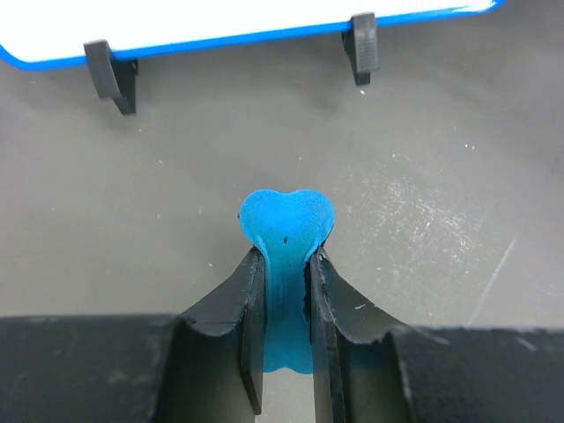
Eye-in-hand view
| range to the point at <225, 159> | 0.241 m. |
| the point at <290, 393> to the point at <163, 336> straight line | 0.210 m. |
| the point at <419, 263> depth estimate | 0.233 m. |
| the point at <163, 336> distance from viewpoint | 0.040 m. |
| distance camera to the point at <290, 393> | 0.222 m. |
